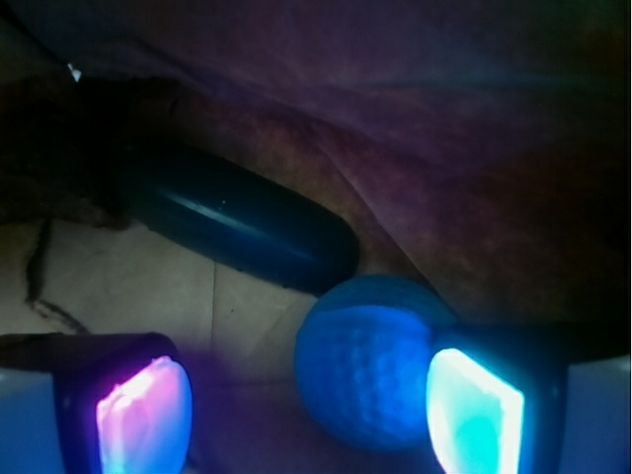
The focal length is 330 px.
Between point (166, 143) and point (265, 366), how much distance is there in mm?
66

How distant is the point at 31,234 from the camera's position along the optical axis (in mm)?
87

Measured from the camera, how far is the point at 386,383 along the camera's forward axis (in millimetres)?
66

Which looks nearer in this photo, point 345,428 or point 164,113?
point 345,428

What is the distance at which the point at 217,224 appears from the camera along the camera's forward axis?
3.18 inches

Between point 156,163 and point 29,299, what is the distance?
0.167 ft

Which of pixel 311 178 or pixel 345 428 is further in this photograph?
pixel 311 178

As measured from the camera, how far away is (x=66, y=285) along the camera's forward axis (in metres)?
0.085

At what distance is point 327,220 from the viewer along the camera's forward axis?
3.42 inches

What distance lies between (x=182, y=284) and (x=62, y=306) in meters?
0.032

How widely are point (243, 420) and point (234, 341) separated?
2.0 centimetres

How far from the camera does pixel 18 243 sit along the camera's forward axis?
0.280 feet

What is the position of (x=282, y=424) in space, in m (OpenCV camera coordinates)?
(-0.005, 0.049, 0.085)

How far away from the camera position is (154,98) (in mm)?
92

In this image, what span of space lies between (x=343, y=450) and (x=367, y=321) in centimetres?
4.3

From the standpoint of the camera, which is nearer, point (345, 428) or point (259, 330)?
point (345, 428)

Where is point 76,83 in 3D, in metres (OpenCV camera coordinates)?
(-0.065, -0.046, 0.089)

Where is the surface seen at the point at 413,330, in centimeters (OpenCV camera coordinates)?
(2.4, 1.9, 6.8)

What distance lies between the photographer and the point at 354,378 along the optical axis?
68mm

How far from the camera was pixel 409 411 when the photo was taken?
0.066m

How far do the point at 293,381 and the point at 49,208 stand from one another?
7.9 cm
